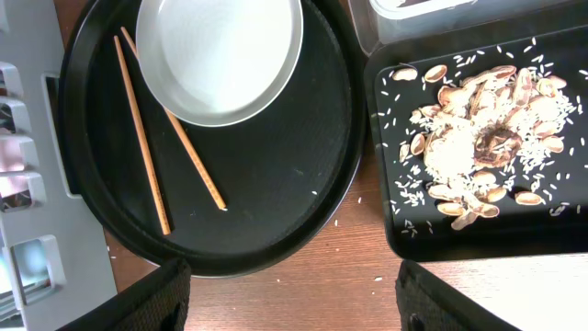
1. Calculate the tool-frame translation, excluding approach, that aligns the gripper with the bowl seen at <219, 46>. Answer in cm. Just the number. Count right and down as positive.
(-8.1, -5.4)
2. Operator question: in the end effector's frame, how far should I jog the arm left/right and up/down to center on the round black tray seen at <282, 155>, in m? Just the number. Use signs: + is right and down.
(-0.011, 0.051)
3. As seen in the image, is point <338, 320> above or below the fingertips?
below
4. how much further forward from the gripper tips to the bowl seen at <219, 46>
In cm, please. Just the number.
27.6
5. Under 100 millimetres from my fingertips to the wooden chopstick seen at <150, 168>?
nope
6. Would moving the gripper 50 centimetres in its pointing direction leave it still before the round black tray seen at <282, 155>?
nope
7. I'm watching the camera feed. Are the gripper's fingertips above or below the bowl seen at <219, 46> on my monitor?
below
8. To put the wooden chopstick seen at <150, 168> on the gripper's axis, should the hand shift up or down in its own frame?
down
